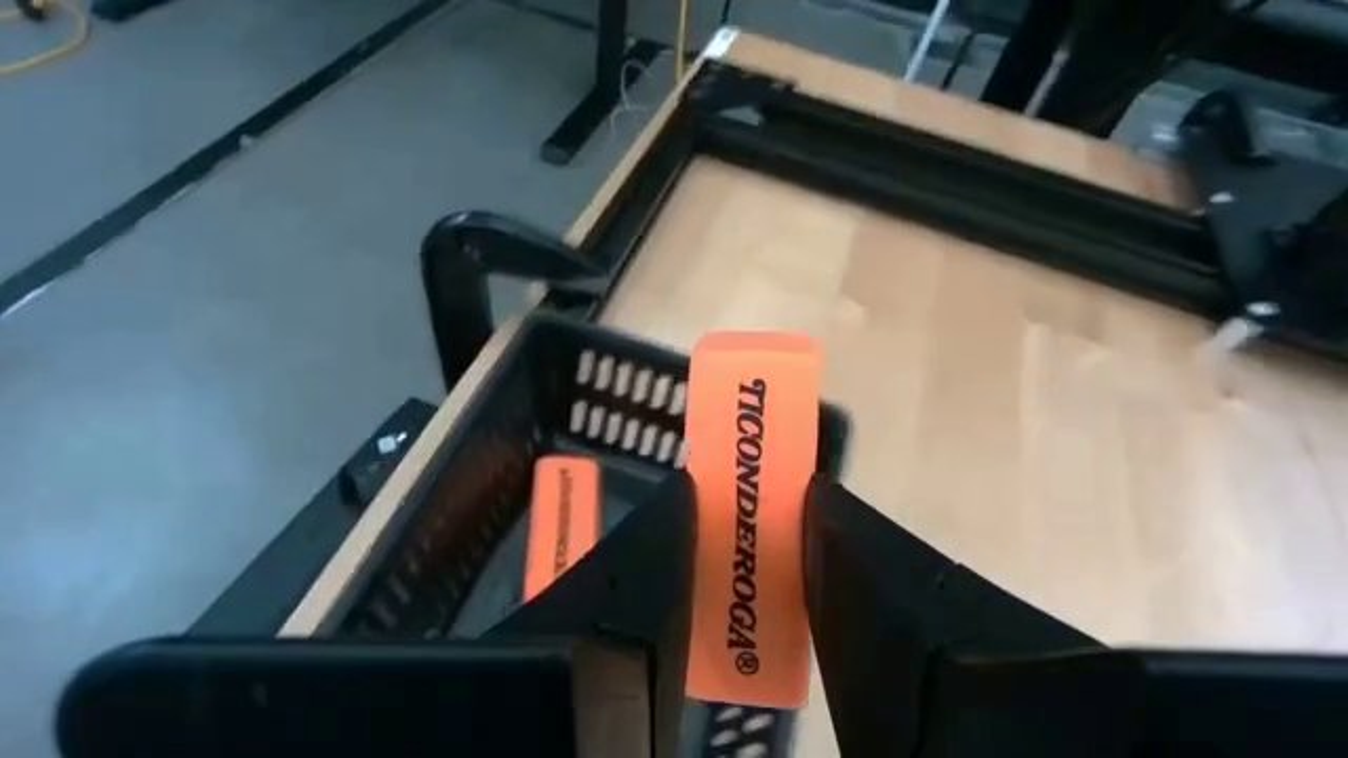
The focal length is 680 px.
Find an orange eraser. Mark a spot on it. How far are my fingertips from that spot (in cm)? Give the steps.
Where the fingertips would meet: pixel (743, 505), depth ≈ 11.0 cm
Orange eraser: pixel (750, 506), depth ≈ 10.1 cm
Forward = object depth - fingertip depth = 10.1 - 11.0 = -0.9 cm
Right of the fingertips ≈ 0.0 cm
Down from the fingertips ≈ -0.1 cm
Distance = sqrt(forward^2 + right^2 + down^2) = sqrt((-0.9)^2 + 0.0^2 + (-0.1)^2) = 0.9 cm
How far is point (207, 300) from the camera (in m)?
1.421
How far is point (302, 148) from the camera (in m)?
1.791
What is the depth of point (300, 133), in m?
1.828
